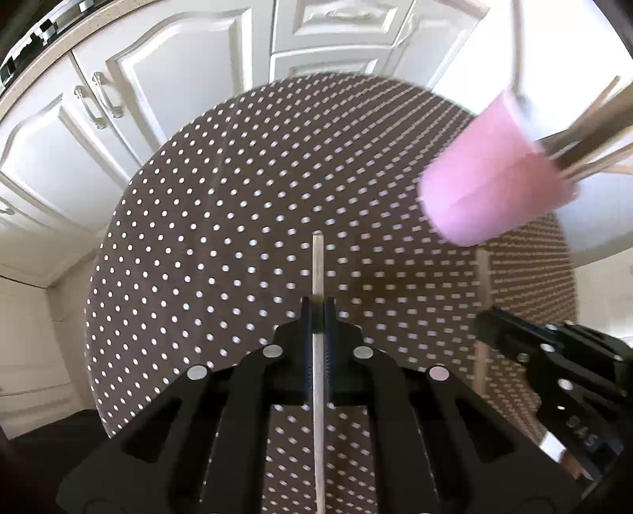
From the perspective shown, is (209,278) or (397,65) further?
(397,65)

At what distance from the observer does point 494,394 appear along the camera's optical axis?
0.143m

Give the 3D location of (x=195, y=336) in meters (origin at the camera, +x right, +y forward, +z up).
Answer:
(-0.073, 0.125, -0.054)

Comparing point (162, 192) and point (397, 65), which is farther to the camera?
point (397, 65)

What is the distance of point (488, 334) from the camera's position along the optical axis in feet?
0.341

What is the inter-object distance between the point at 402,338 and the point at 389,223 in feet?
0.262

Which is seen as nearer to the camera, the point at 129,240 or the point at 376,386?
the point at 376,386

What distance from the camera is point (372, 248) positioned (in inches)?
6.26

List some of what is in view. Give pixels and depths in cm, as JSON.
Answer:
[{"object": "pink cup", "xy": [487, 178], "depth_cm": 11.2}, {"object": "thin wooden chopstick", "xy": [317, 269], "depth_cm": 14.1}, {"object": "round table", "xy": [237, 198], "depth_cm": 15.3}]

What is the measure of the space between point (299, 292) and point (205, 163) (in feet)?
0.368

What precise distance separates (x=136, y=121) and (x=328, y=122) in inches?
19.88

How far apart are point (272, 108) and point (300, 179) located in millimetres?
76

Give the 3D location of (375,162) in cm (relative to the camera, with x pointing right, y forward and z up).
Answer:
(4.4, 17.9, 6.5)

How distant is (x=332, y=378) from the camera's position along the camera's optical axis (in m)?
0.069

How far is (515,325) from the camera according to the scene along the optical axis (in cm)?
9.1

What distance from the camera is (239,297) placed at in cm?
13.7

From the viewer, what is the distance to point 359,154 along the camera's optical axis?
179 mm

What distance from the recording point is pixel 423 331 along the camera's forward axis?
149mm
